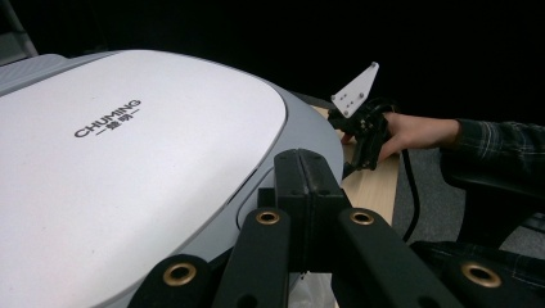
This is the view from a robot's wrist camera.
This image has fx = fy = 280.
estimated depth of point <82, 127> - 14.4 cm.
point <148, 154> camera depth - 13.3 cm.
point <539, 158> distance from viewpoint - 41.2 cm.
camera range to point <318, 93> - 66.3 cm.
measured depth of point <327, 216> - 8.1 cm.
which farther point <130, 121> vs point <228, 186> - Point <130, 121>.
